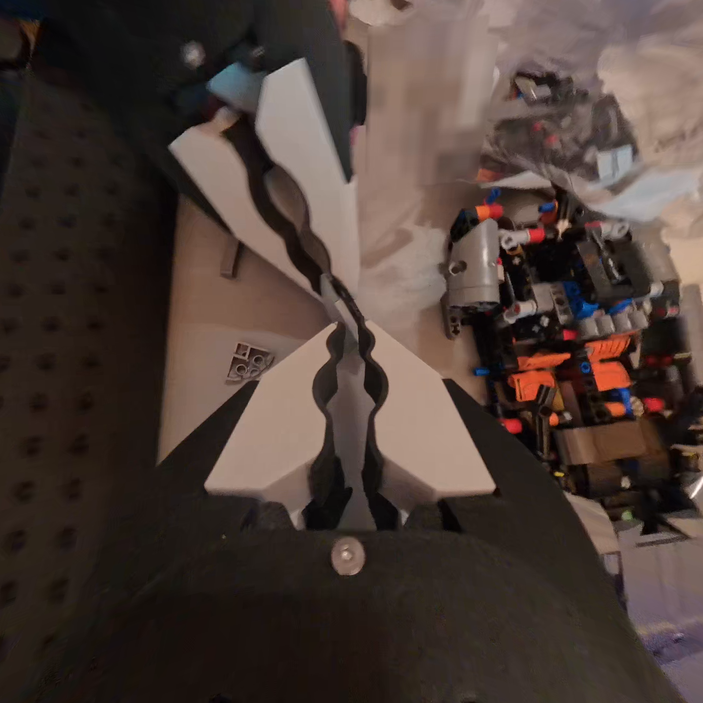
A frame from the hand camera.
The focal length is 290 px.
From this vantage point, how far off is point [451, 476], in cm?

approx. 6.6 cm

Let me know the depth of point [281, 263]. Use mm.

approx. 151 mm

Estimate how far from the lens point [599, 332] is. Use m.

approx. 0.135 m

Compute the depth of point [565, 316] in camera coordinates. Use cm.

approx. 14.4 cm

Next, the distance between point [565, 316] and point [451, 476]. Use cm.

approx. 12.1 cm

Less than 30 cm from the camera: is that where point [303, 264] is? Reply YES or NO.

YES

